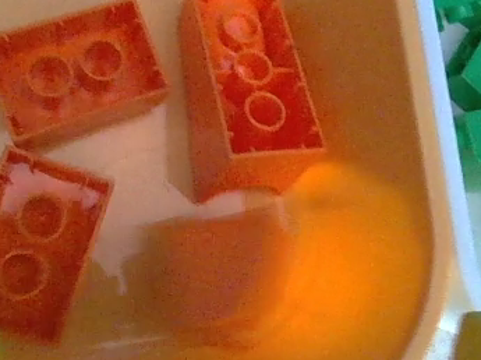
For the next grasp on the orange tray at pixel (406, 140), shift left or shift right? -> right
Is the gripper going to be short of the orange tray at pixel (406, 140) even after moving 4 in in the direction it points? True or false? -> False.
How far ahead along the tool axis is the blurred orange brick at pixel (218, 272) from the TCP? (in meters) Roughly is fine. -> 0.07
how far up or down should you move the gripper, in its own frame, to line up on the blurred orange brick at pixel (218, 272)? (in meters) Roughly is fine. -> down: 0.05
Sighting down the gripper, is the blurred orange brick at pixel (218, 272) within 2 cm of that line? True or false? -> False.
